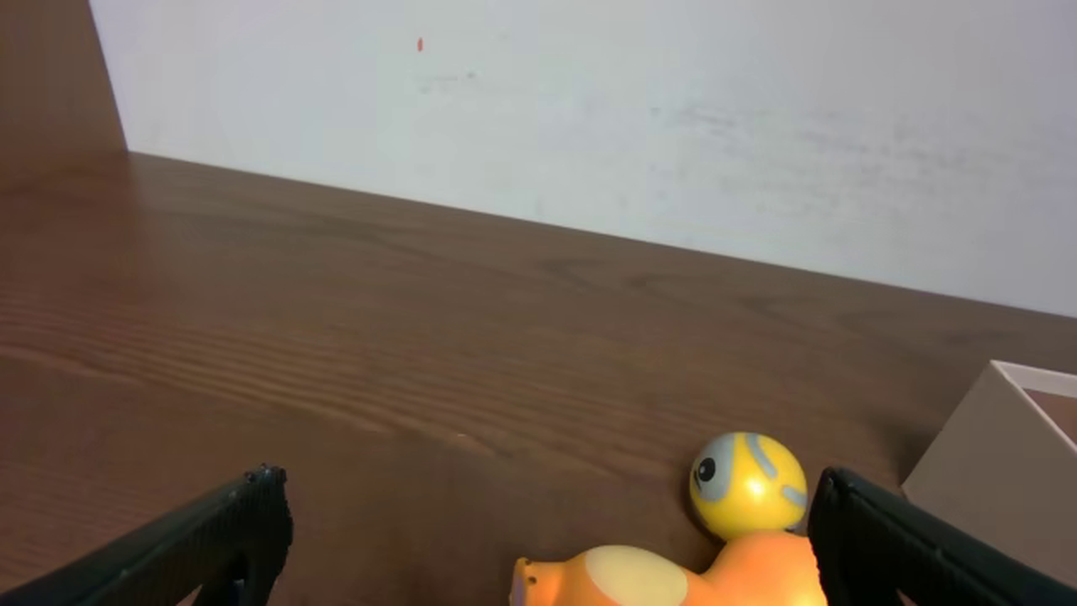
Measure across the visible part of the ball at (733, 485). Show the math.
Physical span ≈ 5.6 cm
Edge pixels: (690, 493), (803, 474)
Apparent span = √((803 − 690)² + (493 − 474)²) = 115 px
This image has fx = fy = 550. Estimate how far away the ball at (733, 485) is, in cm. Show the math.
Depth = focal length × physical span / apparent span = 550 × 5.6 / 115 = 26.8 cm
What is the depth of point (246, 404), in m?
0.333
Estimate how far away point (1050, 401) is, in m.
0.270
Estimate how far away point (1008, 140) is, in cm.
51.3
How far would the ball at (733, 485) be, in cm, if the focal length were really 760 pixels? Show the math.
Depth = focal length × physical span / apparent span = 760 × 5.6 / 115 = 37.0 cm
